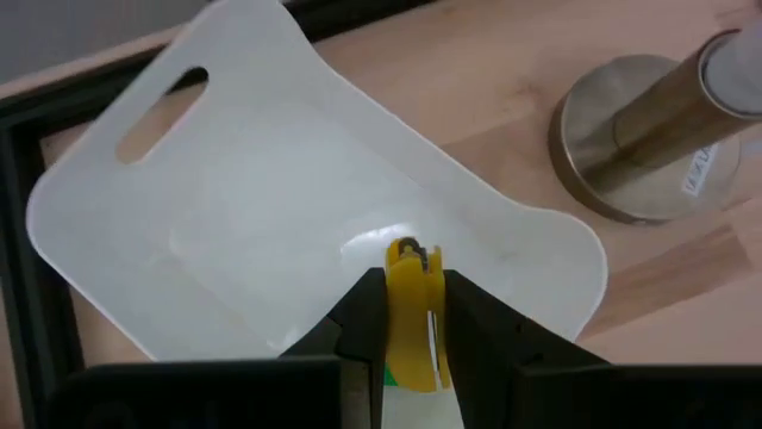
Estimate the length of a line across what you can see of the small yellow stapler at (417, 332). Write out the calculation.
Real span ≈ 3.8 cm
Edge pixels: (417, 242), (417, 390)
Span in pixels = 390 − 242 = 148 px
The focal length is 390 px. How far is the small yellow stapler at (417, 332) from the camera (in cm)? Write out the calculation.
Distance from the camera = focal length × real span ÷ span in pixels = 390 × 3.8 ÷ 148 = 10.0 cm
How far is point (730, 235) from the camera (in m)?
0.22
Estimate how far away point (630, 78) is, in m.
0.22
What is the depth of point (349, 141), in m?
0.23
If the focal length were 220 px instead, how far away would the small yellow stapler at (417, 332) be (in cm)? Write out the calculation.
Distance from the camera = focal length × real span ÷ span in pixels = 220 × 3.8 ÷ 148 = 5.6 cm
